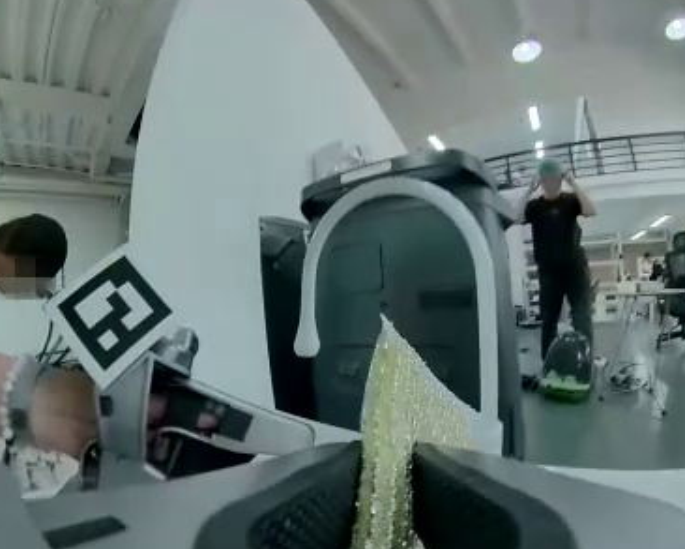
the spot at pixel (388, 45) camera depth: 439.4 cm.
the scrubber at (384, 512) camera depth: 8.0 cm.
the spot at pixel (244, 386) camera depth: 57.3 cm.
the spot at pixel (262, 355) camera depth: 62.4 cm.
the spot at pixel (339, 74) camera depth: 252.7 cm.
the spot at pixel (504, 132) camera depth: 478.5 cm.
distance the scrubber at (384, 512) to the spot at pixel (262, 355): 58.6 cm.
